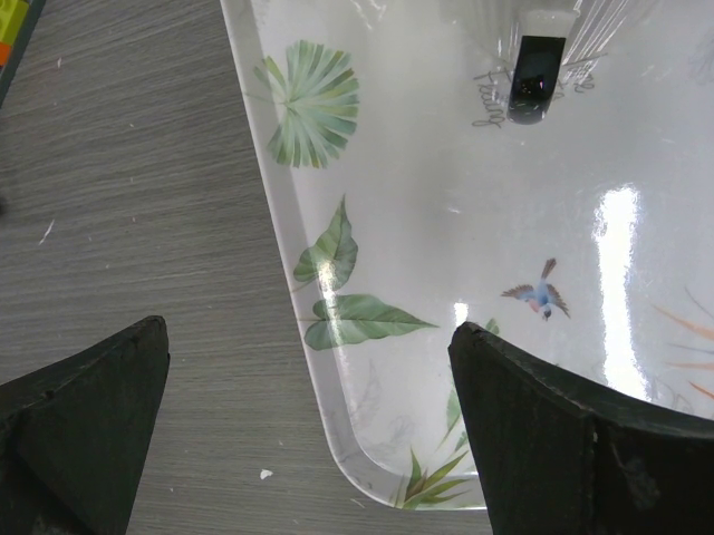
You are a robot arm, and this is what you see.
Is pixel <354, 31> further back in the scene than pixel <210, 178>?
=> No
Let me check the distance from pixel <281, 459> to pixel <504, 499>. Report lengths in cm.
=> 23.4cm
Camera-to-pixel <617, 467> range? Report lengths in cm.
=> 7.1cm
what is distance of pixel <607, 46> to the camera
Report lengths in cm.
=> 23.2cm
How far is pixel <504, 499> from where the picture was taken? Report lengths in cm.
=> 11.0cm
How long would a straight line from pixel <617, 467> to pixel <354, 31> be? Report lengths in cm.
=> 24.9cm
